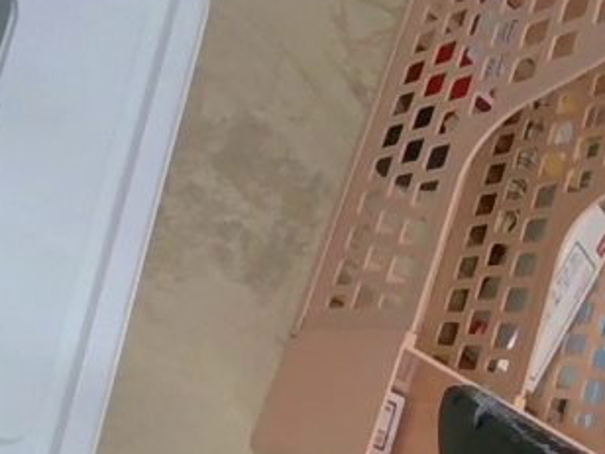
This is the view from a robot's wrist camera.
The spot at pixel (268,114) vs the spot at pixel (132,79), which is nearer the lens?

The spot at pixel (132,79).

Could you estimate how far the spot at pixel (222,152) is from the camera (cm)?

43 centimeters.

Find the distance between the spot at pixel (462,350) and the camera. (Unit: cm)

47 centimeters.

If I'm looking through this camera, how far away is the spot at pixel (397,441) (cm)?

46 centimeters.

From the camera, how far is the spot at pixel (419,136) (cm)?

45 centimeters.

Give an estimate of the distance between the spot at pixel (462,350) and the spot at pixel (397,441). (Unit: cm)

6 centimeters.

